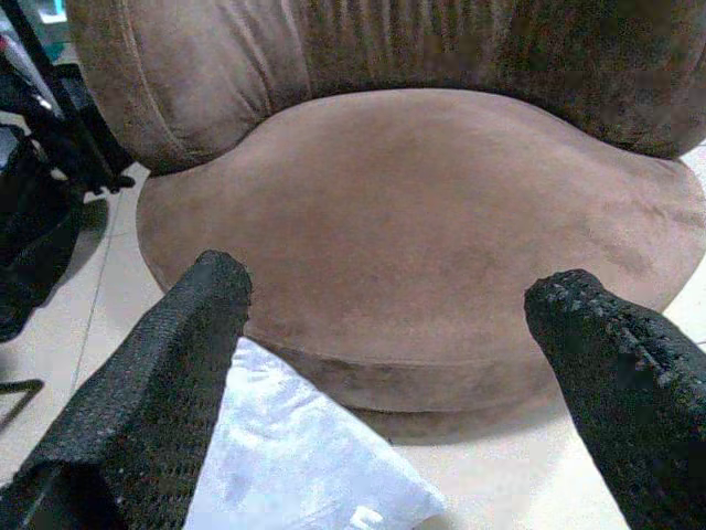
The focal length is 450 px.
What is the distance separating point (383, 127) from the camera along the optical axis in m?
0.67

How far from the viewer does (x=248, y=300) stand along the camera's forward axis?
10.4 cm

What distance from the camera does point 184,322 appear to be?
7.2cm

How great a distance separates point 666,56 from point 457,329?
17.70 inches

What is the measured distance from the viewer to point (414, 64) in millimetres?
763

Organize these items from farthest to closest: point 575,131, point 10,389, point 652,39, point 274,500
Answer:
point 10,389 → point 575,131 → point 652,39 → point 274,500

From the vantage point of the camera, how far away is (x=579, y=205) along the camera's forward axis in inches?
21.32

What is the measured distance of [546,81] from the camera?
2.313 ft

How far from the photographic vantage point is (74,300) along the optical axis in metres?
1.02

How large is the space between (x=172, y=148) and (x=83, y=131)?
2.302 feet

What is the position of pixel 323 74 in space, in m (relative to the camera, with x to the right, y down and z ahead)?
(-0.050, -0.329, 0.765)

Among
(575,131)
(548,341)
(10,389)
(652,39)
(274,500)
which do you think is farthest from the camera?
(10,389)

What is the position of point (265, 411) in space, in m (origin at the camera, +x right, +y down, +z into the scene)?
(-0.093, 0.156, 0.472)

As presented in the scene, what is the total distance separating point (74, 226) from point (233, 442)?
34.21 inches

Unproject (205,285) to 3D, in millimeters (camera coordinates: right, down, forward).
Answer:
(-28, 4, 85)

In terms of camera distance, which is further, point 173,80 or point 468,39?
point 468,39

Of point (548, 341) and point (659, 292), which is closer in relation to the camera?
point (548, 341)

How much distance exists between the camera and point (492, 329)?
1.530ft

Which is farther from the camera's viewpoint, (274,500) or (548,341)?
(274,500)

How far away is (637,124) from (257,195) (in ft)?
1.77

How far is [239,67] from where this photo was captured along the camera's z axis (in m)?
0.66

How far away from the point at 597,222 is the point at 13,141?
1.24 meters

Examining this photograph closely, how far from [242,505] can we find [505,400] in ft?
1.10
